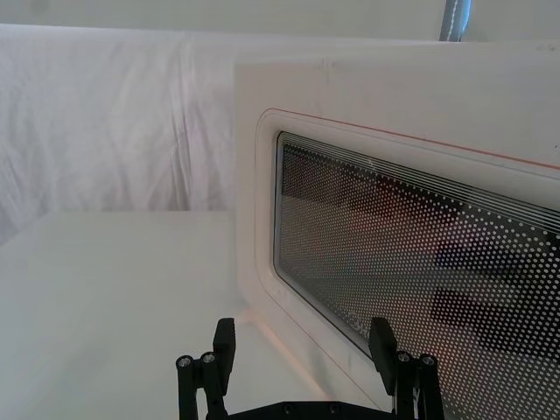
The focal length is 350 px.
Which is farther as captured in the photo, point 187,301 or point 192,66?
point 192,66

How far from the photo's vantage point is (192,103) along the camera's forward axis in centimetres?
63.1

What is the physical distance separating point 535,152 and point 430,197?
5.6cm

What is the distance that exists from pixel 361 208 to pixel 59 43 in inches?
24.65

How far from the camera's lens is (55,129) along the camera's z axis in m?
0.621

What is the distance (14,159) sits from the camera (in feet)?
2.075

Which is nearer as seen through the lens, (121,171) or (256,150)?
(256,150)

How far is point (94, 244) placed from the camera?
50.6 centimetres

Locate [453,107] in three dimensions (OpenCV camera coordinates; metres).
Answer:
(0.076, -0.046, 0.153)

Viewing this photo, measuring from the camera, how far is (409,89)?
0.162m

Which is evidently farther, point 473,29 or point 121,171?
point 473,29

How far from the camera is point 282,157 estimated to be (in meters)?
0.268

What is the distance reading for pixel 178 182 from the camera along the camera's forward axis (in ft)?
2.238

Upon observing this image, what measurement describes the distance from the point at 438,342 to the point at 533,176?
3.84 inches

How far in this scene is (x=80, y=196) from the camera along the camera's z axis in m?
0.669

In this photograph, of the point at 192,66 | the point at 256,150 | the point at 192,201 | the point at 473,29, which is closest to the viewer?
the point at 256,150

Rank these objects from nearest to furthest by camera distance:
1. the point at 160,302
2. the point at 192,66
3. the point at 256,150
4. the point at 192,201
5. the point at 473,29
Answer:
the point at 256,150 < the point at 160,302 < the point at 192,66 < the point at 192,201 < the point at 473,29

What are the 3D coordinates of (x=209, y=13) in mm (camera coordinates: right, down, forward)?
(-165, -449, 783)

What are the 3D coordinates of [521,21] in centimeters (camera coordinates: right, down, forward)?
(59.6, -47.3, 85.8)

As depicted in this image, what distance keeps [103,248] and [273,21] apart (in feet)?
2.079

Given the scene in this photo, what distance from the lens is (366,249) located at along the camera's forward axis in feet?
0.708

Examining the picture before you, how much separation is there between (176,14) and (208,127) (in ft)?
1.072

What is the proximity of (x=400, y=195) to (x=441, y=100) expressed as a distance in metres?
0.053
